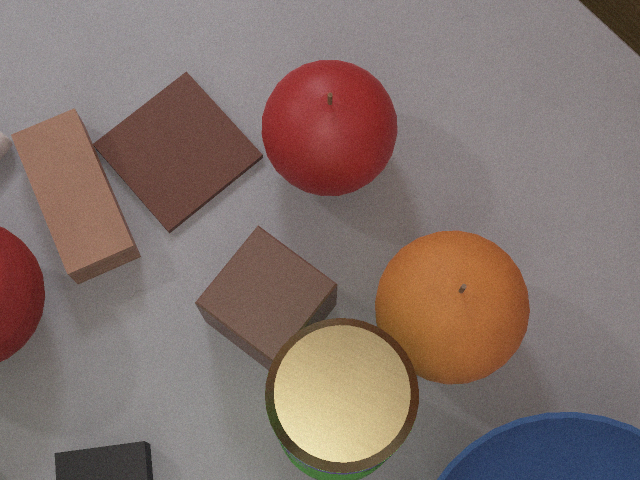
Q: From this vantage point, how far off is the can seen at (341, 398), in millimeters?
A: The camera is 418 millimeters from the can seen at (341, 398).
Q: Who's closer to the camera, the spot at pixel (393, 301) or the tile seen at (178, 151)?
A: The closer one is the spot at pixel (393, 301).
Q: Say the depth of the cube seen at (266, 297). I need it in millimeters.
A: Somewhere near 502 millimeters.
